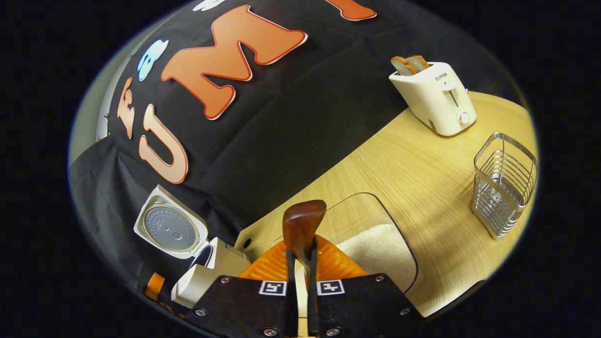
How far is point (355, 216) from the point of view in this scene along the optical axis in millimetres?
303

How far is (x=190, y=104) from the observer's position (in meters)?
0.337

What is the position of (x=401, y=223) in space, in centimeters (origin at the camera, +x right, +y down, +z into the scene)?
(17.0, 10.4, 21.4)

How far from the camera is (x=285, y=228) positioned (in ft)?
0.318

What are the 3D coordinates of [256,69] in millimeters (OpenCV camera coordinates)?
(-106, -278, 308)

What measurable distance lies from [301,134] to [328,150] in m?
0.103

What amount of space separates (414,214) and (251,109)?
446 mm

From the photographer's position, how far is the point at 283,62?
30.3cm

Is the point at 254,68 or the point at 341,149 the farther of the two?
the point at 341,149

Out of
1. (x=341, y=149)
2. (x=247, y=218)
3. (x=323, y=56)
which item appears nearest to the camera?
(x=323, y=56)

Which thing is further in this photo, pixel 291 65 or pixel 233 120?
pixel 233 120

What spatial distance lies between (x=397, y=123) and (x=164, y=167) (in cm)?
85.4

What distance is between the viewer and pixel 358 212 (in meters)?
0.304

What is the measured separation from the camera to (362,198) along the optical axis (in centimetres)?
32.7

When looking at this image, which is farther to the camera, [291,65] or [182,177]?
[182,177]

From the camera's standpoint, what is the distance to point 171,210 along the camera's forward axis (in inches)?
14.42

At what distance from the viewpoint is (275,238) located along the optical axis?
0.467 metres

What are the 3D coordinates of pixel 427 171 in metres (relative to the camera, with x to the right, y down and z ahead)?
(0.248, 0.006, 0.236)

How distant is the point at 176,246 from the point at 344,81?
0.790 metres

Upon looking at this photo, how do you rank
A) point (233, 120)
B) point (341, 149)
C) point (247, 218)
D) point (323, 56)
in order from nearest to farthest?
point (323, 56) < point (233, 120) < point (341, 149) < point (247, 218)

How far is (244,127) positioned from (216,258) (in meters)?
0.384

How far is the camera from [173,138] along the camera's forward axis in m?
0.390

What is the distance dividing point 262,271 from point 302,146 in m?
0.410
